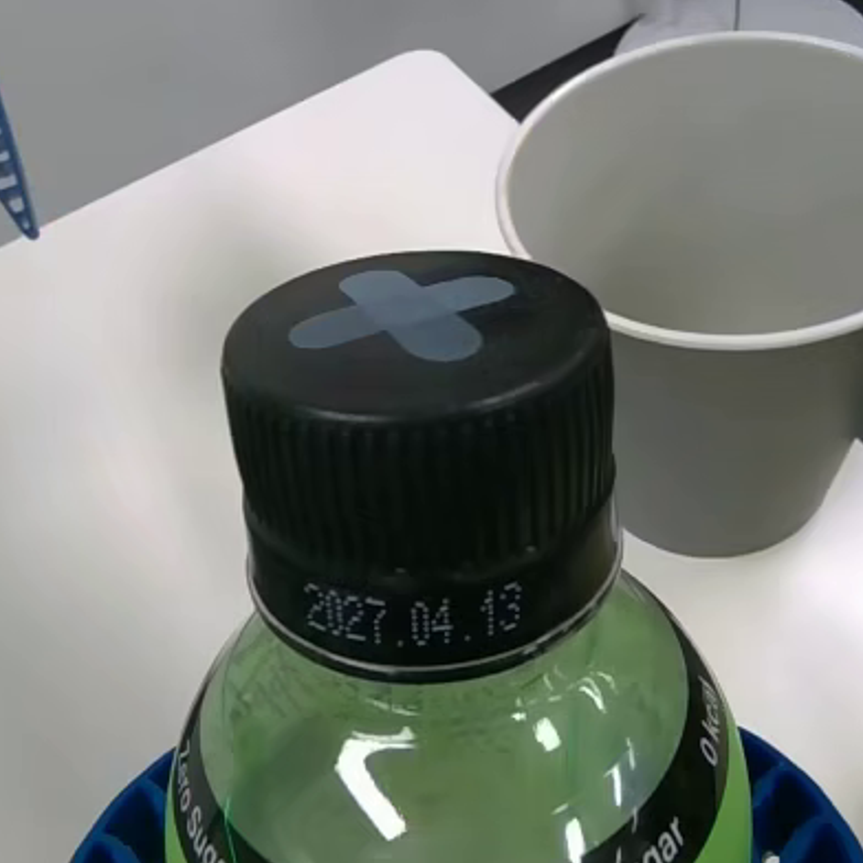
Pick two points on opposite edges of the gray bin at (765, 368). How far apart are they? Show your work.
Physical size: about 22.5 cm
Edge pixels: (680, 38), (849, 447)
Size in pixels = sqrt((849 - 680)^2 + (447 - 38)^2) = 443 px
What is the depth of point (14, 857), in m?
0.485
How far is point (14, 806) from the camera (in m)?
0.503
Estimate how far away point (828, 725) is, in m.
0.461
